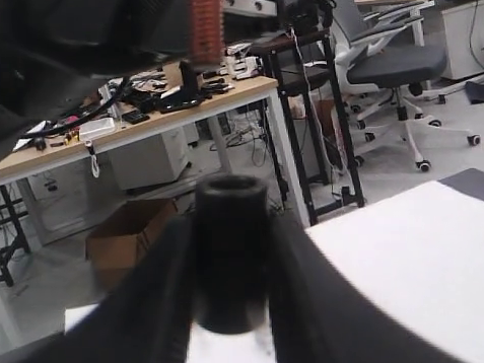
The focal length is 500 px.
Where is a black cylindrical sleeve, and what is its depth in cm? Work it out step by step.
Position in the image: (230, 243)
Edge pixels: (231, 174), (231, 335)
Size in pixels = 335 − 174 = 161 px
Actual size ≈ 3.5 cm
Distance = focal length × actual size / size in pixels = 500 × 3.5 / 161 = 10.9 cm
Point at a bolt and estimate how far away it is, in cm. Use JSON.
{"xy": [205, 6], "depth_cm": 13.6}
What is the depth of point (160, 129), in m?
1.744
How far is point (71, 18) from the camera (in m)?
0.165
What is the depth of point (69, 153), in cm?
166.1
